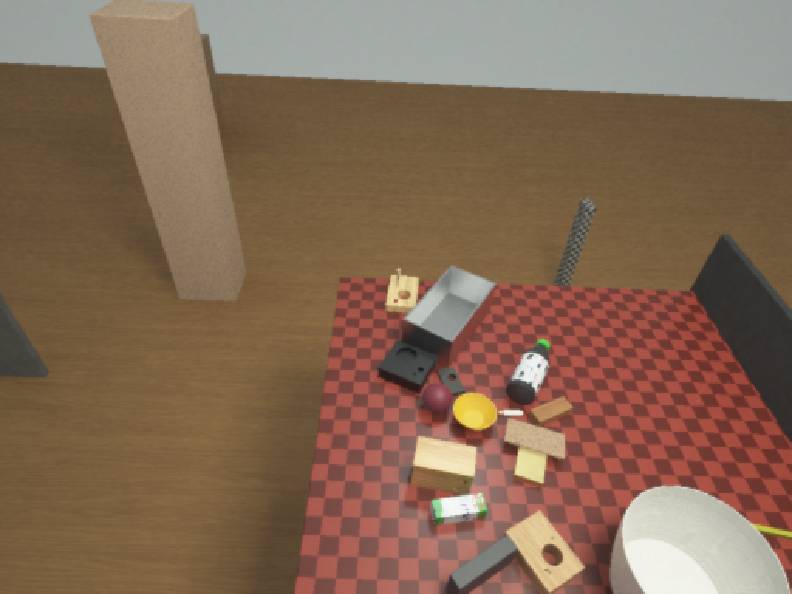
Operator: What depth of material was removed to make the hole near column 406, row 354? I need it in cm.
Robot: 1.3
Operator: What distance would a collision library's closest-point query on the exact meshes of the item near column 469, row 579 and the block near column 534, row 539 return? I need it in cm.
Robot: 1.1
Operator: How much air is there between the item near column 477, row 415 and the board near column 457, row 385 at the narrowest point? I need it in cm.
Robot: 3.2
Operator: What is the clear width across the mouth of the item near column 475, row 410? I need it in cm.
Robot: 8.6
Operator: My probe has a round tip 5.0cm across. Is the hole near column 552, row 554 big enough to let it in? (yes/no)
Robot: no
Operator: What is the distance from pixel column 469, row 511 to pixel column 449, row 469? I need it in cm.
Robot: 7.8
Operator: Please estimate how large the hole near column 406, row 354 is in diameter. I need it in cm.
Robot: 4.7
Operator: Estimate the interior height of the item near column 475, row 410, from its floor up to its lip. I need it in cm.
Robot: 2.8
